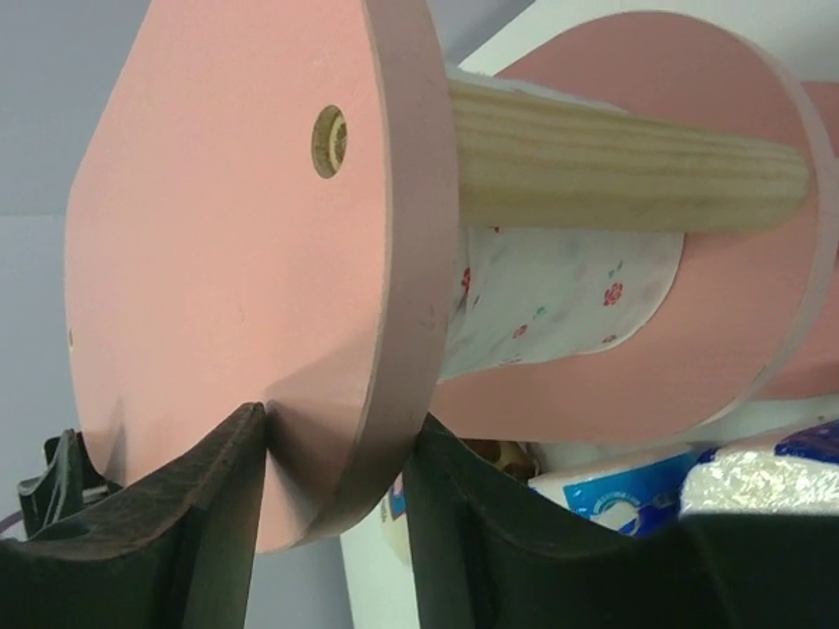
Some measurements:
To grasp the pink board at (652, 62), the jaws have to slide right.
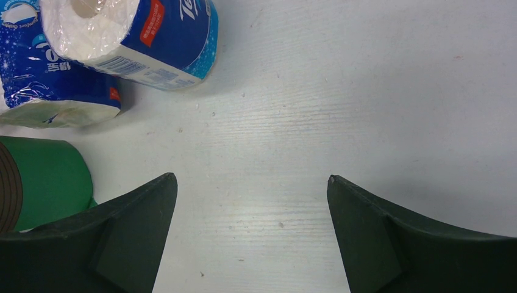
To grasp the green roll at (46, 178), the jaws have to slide left.
